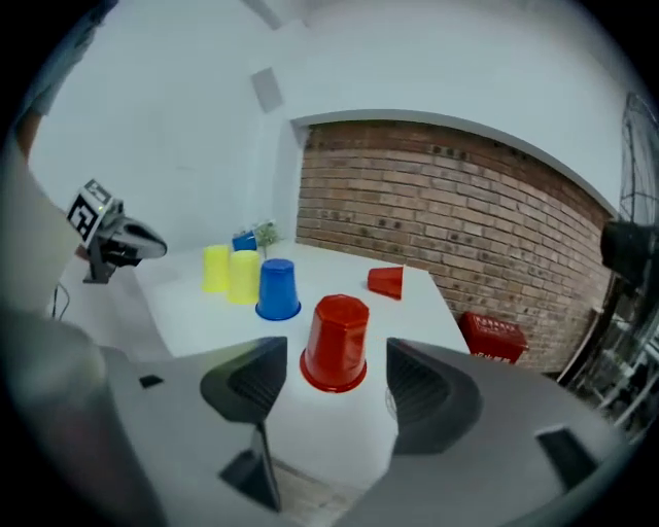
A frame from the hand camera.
the spot at pixel x=323, y=219 camera distance: 867 mm
the red cup at pixel x=336, y=343 distance to camera: 109 mm
estimated 3D distance, the upside-down blue cup at pixel x=277, y=288 to the red cup at pixel x=336, y=343: 126 mm
est. distance the spot at pixel x=430, y=251 to the spot at pixel x=235, y=195: 1015 mm
the spot at pixel x=385, y=186 vs the upside-down blue cup at pixel x=277, y=288 farther: the spot at pixel x=385, y=186
